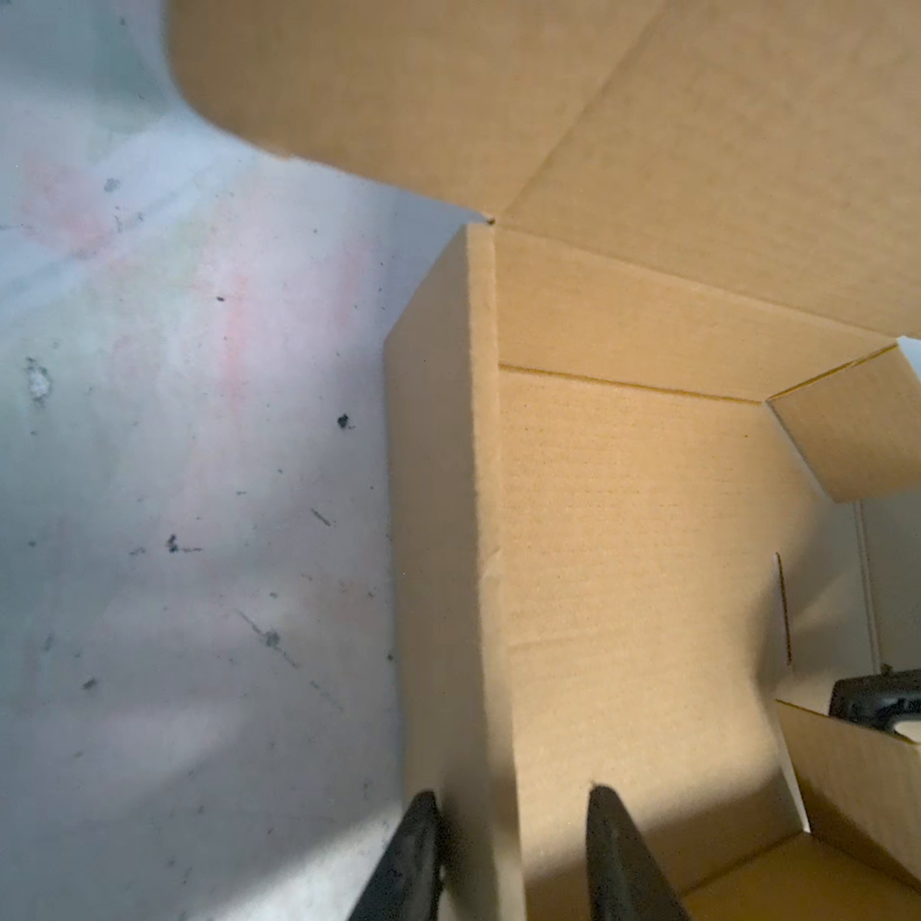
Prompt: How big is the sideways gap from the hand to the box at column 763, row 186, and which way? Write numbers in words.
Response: right by four centimetres

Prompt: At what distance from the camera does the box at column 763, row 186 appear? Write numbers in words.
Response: eight centimetres

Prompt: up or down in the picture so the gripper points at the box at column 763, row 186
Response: up

